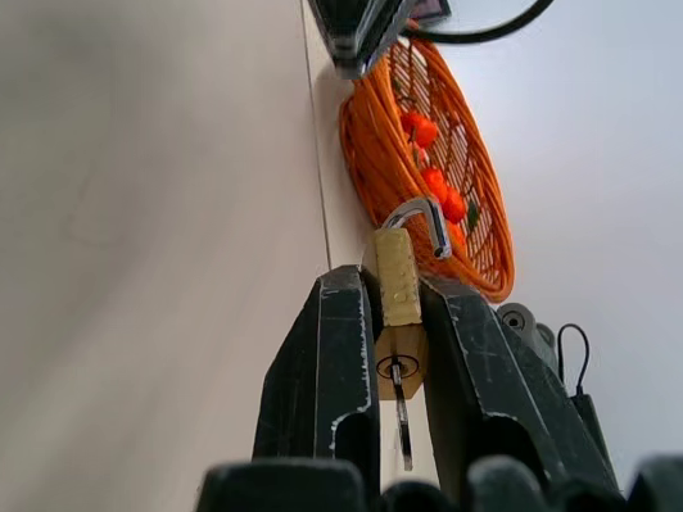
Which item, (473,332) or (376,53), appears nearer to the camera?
(473,332)

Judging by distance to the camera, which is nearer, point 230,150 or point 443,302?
point 443,302

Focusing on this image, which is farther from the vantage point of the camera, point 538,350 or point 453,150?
point 453,150

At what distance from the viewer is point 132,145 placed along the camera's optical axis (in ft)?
0.751

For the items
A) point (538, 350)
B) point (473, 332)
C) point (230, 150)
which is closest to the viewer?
point (473, 332)

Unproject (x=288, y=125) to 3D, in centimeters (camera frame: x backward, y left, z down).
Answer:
(-36.0, 3.7, -9.3)

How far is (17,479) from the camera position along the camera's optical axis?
0.479ft

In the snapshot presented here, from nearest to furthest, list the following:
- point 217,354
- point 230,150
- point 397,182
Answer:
1. point 217,354
2. point 230,150
3. point 397,182

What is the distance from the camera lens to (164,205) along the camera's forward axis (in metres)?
0.234

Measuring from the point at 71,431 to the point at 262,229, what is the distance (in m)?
0.156

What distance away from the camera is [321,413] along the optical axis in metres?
0.060

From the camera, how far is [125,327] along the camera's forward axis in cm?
19.4

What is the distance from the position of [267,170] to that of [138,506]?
20.3 centimetres

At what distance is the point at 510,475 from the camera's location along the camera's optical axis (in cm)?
5.2

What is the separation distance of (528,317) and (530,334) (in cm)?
1.6

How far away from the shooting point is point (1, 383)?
15.1 cm

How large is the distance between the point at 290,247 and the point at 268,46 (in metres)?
0.161

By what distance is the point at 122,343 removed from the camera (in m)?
0.191

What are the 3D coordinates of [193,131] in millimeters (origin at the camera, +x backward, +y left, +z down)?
(-269, 78, -66)

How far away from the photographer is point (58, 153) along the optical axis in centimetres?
19.5

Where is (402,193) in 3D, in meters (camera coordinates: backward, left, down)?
(-0.362, -0.045, -0.045)

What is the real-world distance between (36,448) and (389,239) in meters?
0.134

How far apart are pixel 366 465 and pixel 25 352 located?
5.63 inches
